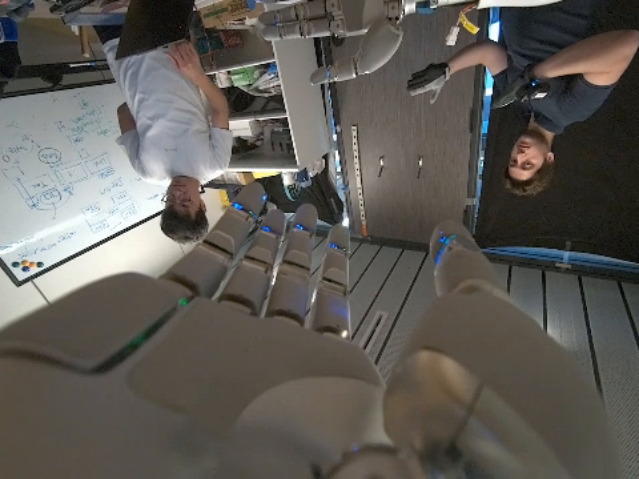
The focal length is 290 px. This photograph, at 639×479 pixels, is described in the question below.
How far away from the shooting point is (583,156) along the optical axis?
161.4cm

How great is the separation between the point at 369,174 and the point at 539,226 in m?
1.225

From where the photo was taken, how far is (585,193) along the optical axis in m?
1.688

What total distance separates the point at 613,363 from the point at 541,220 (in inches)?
33.84

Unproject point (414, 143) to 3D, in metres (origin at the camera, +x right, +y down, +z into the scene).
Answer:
(0.670, -0.620, 2.026)

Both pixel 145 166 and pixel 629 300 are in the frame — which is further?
pixel 629 300

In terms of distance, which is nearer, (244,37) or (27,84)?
(27,84)

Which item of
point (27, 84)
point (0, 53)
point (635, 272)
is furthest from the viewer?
point (635, 272)

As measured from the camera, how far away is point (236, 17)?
1.605 m

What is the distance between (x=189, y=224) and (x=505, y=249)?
6.749ft

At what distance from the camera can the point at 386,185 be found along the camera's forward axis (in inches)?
88.55

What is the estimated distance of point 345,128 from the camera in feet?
7.172

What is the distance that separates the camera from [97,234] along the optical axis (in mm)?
1820

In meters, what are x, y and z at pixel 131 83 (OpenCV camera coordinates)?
(-0.737, -0.569, 1.243)

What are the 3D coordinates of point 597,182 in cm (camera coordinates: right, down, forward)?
(165.2, -31.0, 164.0)

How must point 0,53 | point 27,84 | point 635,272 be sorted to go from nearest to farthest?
1. point 0,53
2. point 27,84
3. point 635,272

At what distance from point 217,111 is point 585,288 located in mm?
2360

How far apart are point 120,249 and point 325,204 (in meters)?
1.490

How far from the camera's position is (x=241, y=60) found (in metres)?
1.855

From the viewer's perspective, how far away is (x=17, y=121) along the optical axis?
1.481 metres

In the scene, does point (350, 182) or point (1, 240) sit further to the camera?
point (350, 182)

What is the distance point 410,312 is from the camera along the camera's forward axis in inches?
71.38

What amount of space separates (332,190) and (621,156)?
5.889ft
